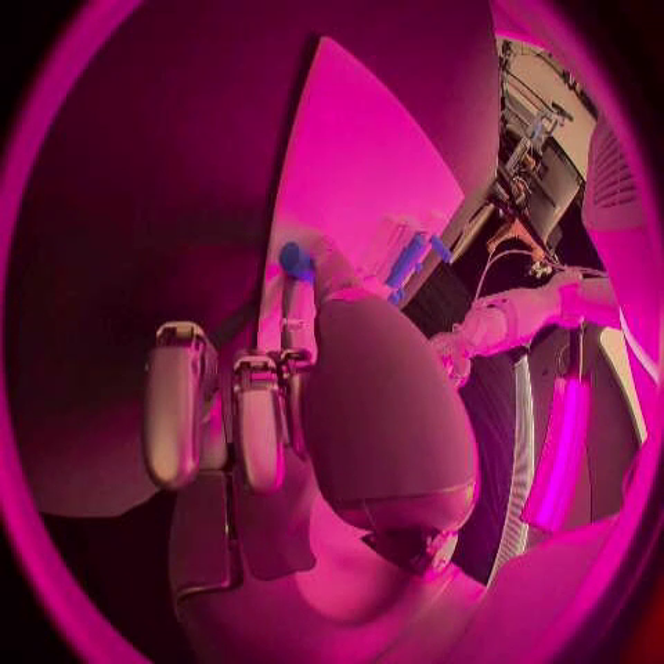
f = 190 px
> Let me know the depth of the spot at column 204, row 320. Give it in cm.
9.7cm
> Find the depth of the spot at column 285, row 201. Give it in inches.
3.2in
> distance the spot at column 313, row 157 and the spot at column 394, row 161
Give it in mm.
72mm
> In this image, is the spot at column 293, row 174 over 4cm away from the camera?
yes
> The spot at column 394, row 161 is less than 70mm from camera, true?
no
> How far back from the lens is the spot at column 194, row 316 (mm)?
90mm
